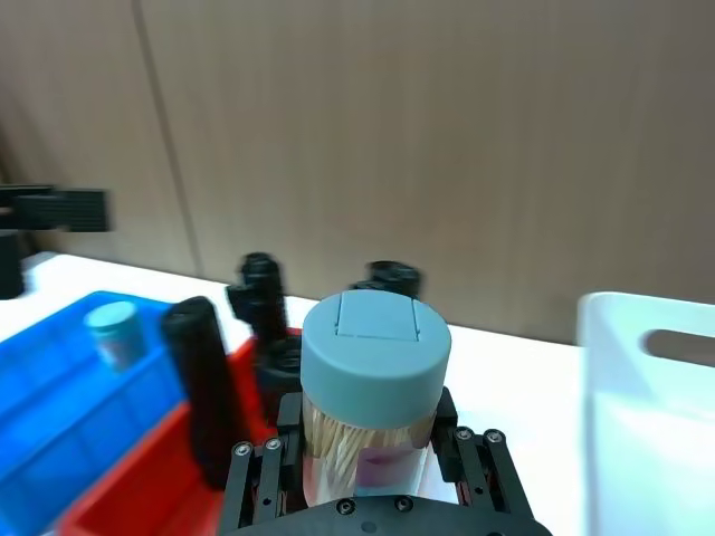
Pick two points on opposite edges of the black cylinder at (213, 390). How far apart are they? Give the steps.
Physical size ≈ 3.3 cm
Edges: (187, 398), (233, 386)
Size in the image = √((233 - 187)² + (398 - 386)²) = 48 px
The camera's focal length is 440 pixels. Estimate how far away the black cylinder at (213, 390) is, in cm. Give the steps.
Depth = focal length × physical size / size in the image = 440 × 3.3 / 48 = 30.2 cm
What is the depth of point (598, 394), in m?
0.432
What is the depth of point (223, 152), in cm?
58.7
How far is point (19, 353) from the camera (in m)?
0.457
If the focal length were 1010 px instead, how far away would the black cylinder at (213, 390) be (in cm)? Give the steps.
Depth = focal length × physical size / size in the image = 1010 × 3.3 / 48 = 69.4 cm
